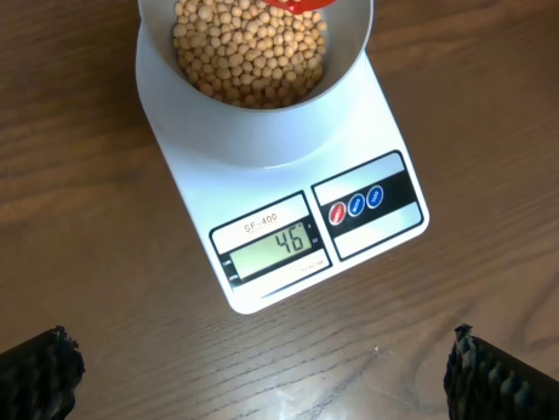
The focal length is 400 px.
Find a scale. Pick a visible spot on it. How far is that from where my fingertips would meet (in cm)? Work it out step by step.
Where the fingertips would meet: at (261, 359), depth ≈ 9.5 cm
Scale: at (300, 216), depth ≈ 26.0 cm
Forward = object depth - fingertip depth = 26.0 - 9.5 = 16.5 cm
Right of the fingertips ≈ 2.4 cm
Down from the fingertips ≈ -3.6 cm
Total distance = √(forward² + right² + down²) = √(16.5² + 2.4² + (-3.6)²) = 17.1 cm
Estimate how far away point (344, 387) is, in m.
0.28
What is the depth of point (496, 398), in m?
0.08
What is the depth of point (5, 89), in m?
0.26
